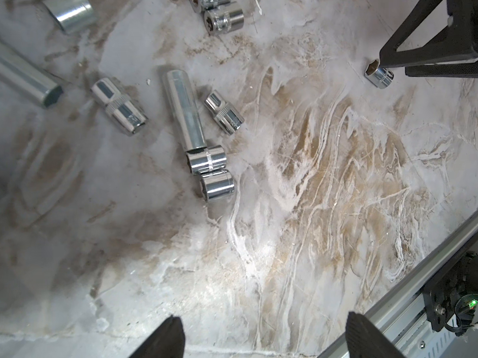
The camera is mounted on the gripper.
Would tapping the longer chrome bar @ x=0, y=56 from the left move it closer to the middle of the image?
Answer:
yes
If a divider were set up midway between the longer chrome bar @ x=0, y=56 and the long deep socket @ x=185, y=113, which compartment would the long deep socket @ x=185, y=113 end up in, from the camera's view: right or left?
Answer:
right
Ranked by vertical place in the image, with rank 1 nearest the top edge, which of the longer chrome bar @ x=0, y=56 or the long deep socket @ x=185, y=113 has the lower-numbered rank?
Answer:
the longer chrome bar
